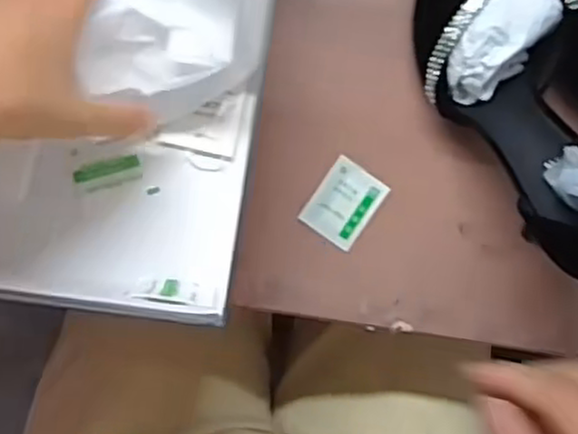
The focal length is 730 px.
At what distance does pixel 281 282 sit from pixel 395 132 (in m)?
0.109

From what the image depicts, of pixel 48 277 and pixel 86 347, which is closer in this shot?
pixel 48 277

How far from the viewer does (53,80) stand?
309mm

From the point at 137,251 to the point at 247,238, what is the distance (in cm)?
6.2

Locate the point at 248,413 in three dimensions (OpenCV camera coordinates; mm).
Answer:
(-31, 148, 545)

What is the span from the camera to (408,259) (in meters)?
0.427

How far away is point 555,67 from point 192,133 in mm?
204

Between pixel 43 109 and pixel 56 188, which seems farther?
pixel 56 188

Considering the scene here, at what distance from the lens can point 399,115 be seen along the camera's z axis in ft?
1.382

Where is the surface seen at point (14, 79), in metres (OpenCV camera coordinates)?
(-0.110, -0.055, 0.292)

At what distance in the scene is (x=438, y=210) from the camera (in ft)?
1.400

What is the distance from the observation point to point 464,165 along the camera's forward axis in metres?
0.427

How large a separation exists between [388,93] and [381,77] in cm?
1.1

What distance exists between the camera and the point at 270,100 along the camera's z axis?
1.362ft

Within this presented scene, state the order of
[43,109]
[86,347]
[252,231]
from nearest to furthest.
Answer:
[43,109]
[252,231]
[86,347]

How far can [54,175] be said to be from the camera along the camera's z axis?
1.301ft

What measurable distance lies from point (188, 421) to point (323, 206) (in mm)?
208

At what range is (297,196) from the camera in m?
0.417

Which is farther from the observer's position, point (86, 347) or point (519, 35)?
point (86, 347)

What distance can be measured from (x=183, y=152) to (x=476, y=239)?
0.589ft

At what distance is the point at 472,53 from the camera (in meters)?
0.379

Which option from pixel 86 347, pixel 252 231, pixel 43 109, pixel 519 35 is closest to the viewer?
pixel 43 109

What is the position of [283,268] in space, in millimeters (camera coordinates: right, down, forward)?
(-3, 29, 417)
